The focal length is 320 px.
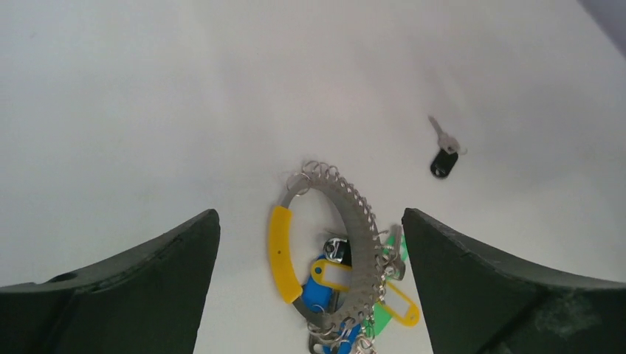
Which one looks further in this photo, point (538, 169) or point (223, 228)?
point (538, 169)

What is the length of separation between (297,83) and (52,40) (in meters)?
0.24

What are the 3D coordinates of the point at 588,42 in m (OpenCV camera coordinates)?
(0.478, -0.240, 0.552)

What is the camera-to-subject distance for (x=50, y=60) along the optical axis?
29.1cm

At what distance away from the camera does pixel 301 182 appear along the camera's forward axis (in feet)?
0.99

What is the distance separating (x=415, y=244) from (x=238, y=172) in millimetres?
198

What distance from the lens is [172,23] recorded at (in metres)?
0.34

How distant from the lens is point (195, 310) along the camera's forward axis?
119 mm

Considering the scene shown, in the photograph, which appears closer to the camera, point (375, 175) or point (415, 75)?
point (375, 175)

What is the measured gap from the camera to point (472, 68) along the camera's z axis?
1.444 feet

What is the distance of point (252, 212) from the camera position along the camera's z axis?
0.28 m

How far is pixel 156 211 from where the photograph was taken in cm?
26.0

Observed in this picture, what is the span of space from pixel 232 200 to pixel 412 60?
0.30 m

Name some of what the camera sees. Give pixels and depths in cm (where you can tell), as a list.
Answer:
- keyring (363, 234)
- yellow sleeve (279, 253): 26.8 cm

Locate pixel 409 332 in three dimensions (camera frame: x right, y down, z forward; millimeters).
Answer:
(80, 131, 271)

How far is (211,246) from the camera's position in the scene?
0.450 ft

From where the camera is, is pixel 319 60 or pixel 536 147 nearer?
pixel 319 60

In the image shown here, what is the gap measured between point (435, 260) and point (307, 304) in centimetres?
17.1
